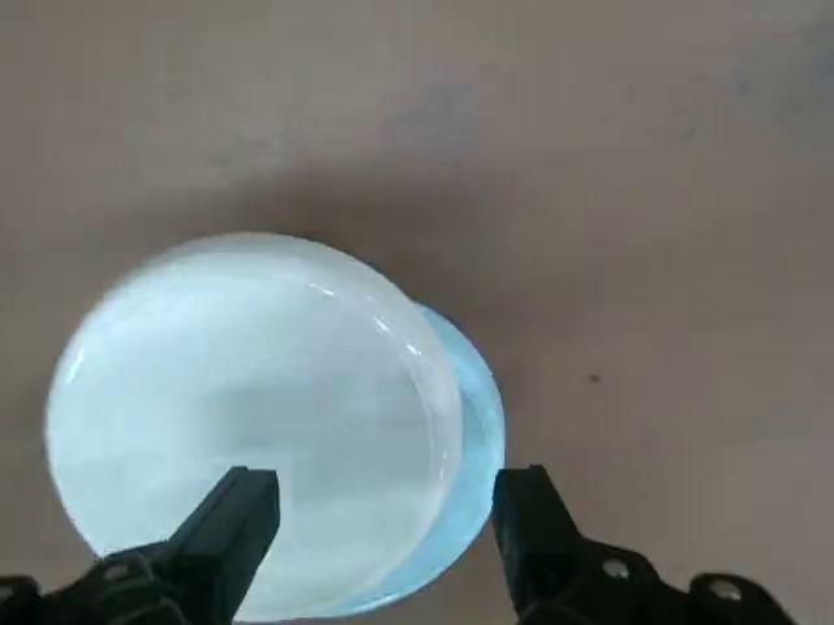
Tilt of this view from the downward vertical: 18°
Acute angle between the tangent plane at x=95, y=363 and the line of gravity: 80°
